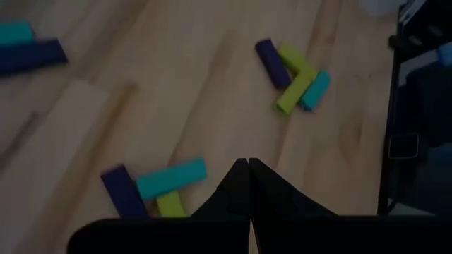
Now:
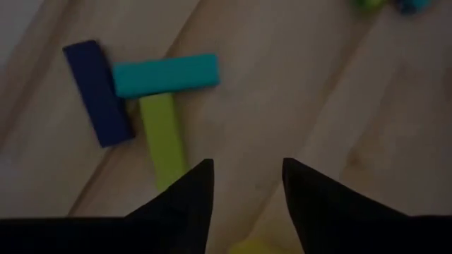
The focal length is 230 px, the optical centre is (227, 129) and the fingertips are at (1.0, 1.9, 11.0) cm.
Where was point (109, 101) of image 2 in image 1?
[135, 203]
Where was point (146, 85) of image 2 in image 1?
[161, 188]
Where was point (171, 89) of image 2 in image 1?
[177, 187]
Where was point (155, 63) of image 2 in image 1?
[165, 173]
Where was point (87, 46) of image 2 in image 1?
[119, 170]
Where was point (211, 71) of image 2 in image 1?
[202, 169]
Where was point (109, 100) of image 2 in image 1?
[135, 202]
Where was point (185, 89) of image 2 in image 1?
[185, 185]
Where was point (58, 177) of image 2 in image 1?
out of view
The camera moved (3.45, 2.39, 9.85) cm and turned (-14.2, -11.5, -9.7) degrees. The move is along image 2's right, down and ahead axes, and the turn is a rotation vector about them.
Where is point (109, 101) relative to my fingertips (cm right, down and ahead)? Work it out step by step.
Match in image 1: (135, 203)
Lens distortion: small
With the camera's turn undone = (135, 203) rotated by (14.2, 11.5, 9.7) degrees = (182, 130)
Disparity in x = 182 − 109 = 73 px
Pixels from centre = 182 − 227 = -45 px
Depth = (focal length × move right − pixels from centre × move ahead) / disparity = (230 × 3.45 − (-45) × 9.85) / 73 = (793.5 − (-443.25)) / 73 = 1236.75 / 73 = 16.9 cm
Right of the camera = (x − centre x) × depth / focal length = (109 − 227) × 16.9 / 230 = -8.7 cm
Down from the camera = (y − centre y) × depth / focal length = (101 − 129) × 16.9 / 230 = -2.1 cm
From the fingertips = (right, down, depth) − fingertips = (-8.7, -2.1, 16.9) − (1.0, 1.9, 11.0) = (-9.7, -4.0, 5.9) cm
If I closed now, would that point be between the fingertips? no
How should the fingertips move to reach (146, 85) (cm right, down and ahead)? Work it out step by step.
Match in image 1: (161, 188)
Lens distortion: small
With the camera's turn undone = (161, 188) rotated by (14.2, 11.5, 9.7) degrees = (206, 121)
Disparity in x = 206 − 146 = 60 px
Pixels from centre = 206 − 227 = -21 px
Depth = (focal length × move right − pixels from centre × move ahead) / disparity = (230 × 3.45 − (-21) × 9.85) / 60 = (793.5 − (-206.85)) / 60 = 1000.35 / 60 = 16.7 cm
Right of the camera = (x − centre x) × depth / focal length = (146 − 227) × 16.7 / 230 = -5.9 cm
Down from the camera = (y − centre y) × depth / focal length = (85 − 129) × 16.7 / 230 = -3.2 cm
From the fingertips = (right, down, depth) − fingertips = (-5.9, -3.2, 16.7) − (1.0, 1.9, 11.0) = (-6.9, -5.1, 5.7) cm
If I closed now, would that point be between the fingertips? no
